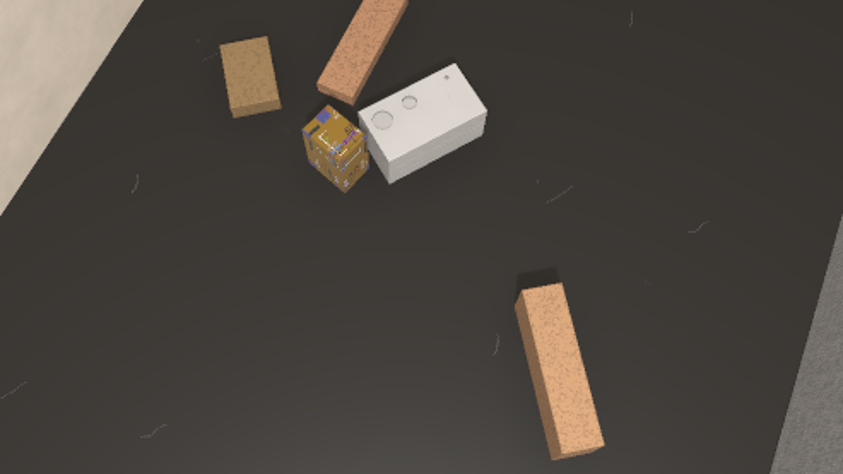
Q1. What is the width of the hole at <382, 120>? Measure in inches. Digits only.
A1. 0.7

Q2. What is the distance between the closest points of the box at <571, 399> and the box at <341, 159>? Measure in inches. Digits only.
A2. 7.2

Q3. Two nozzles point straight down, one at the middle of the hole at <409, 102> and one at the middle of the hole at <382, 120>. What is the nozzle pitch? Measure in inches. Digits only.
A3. 1.2

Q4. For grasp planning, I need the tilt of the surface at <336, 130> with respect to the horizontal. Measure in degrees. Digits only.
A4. 0

